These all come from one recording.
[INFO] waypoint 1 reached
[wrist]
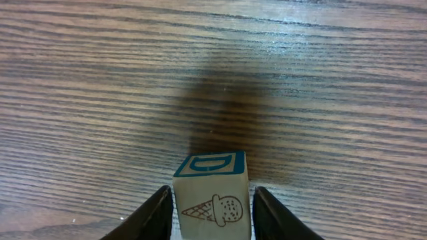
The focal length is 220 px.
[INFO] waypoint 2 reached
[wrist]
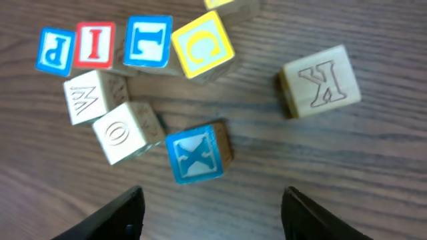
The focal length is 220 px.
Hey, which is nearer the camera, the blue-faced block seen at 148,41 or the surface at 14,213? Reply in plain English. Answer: I'd say the blue-faced block seen at 148,41.
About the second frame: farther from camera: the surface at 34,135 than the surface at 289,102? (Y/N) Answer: Y
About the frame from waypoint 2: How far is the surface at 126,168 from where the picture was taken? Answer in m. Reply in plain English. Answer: I'd say 0.17 meters.
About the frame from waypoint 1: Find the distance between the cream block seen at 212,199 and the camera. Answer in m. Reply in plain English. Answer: About 0.09 meters.
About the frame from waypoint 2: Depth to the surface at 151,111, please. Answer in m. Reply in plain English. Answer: Maybe 0.16 meters.
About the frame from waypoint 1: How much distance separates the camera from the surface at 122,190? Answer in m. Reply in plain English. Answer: About 0.12 meters from the camera.
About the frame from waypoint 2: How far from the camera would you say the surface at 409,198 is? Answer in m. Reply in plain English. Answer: Around 0.12 meters.
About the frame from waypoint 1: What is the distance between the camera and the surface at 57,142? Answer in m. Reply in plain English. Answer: The surface at 57,142 sits about 0.13 meters away.
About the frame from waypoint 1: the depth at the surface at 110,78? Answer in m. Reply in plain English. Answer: The depth is 0.11 meters.
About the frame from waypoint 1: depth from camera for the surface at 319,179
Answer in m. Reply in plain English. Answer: Somewhere near 0.11 meters.
